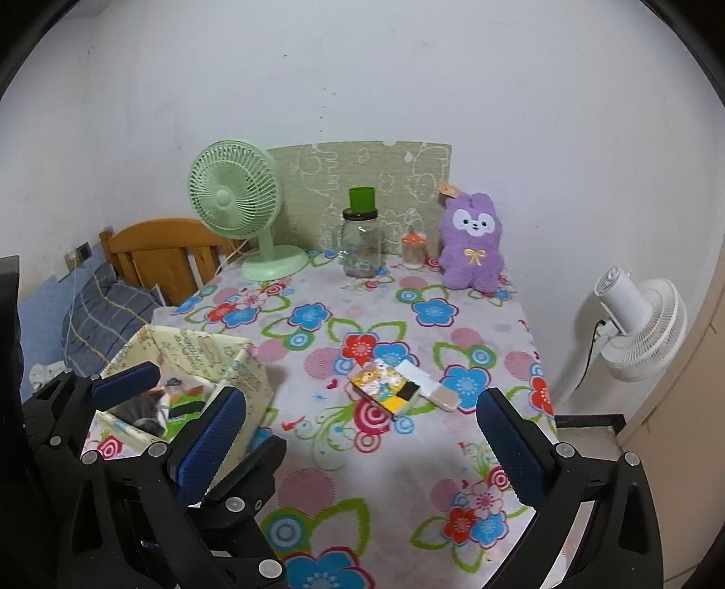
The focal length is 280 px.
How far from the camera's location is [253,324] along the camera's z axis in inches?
18.53

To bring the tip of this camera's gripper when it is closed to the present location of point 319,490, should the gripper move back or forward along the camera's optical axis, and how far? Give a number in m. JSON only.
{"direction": "forward", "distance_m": 0.108}

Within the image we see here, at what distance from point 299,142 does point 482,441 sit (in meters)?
0.70

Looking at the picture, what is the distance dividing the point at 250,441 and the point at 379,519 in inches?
6.51

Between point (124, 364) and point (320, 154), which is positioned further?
point (320, 154)

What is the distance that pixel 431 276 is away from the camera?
58.8cm

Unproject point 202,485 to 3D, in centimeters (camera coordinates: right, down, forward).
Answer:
(-5.1, 5.7, 6.7)

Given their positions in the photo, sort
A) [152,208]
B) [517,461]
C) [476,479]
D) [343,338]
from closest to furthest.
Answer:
[517,461]
[476,479]
[343,338]
[152,208]

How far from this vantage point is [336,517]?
21.3 centimetres

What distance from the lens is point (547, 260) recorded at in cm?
59.0

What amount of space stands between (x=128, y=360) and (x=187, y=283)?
29.06 inches

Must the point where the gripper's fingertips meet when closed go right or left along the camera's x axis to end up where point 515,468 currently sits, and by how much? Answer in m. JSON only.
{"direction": "right", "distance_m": 0.050}

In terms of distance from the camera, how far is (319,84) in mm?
486

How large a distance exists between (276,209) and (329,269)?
7.50 inches

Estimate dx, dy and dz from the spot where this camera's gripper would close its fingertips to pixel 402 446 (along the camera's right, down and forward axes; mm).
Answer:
(44, 112, 147)

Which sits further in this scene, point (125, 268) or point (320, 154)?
point (125, 268)

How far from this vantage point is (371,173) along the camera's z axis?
59.6 cm

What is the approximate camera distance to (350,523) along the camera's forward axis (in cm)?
20.7

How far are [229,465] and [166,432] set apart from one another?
0.07m

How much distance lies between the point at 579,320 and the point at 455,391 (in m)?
0.62

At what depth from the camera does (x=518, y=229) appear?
0.57m

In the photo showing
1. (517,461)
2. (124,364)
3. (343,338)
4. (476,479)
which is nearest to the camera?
(517,461)

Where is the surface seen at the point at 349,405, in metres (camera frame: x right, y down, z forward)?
(-0.013, 0.116, 0.329)

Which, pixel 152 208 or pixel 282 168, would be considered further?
pixel 152 208

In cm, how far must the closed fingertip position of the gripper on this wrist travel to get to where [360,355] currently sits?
27.2

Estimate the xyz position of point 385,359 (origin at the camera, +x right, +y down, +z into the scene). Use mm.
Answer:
(36, 69, 391)

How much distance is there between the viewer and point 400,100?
1.572 feet
